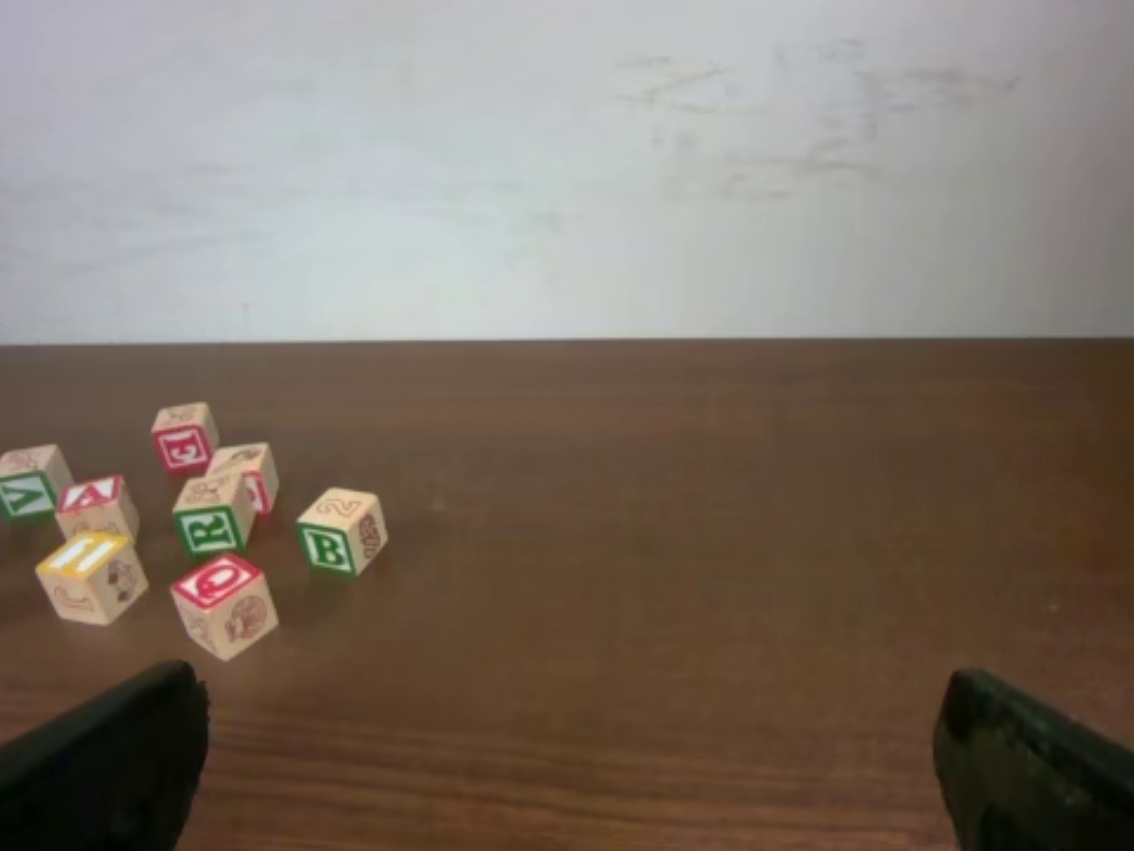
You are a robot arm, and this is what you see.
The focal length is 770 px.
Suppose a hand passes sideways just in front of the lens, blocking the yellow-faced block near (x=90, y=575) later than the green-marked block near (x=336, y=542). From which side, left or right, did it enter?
right
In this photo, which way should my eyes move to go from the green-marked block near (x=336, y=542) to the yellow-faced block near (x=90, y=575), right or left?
left
